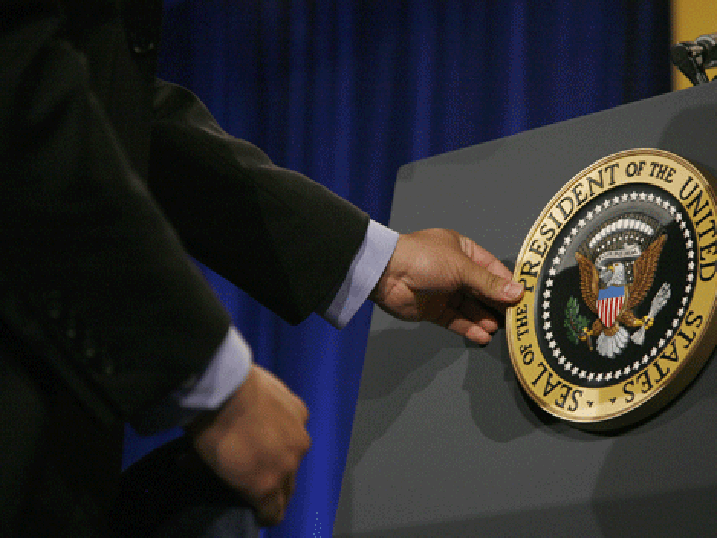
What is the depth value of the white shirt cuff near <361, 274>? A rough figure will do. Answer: It's 45 inches away.
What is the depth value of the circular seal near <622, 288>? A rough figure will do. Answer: It's 40 inches away.
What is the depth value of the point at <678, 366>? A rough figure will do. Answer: It's 37 inches away.
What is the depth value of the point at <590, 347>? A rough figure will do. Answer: It's 40 inches away.
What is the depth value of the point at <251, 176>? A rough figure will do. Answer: It's 43 inches away.
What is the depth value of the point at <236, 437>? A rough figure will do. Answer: It's 31 inches away.
